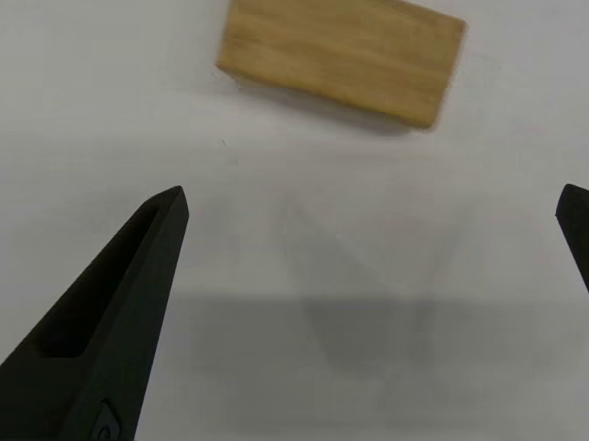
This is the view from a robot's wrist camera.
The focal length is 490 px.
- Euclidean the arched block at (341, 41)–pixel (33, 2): 10cm
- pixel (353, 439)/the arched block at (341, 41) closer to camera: the arched block at (341, 41)
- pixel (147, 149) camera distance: 16cm
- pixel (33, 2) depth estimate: 16cm
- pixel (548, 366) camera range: 17cm
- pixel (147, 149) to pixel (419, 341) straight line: 11cm
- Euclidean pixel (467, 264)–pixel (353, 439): 8cm
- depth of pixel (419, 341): 17cm
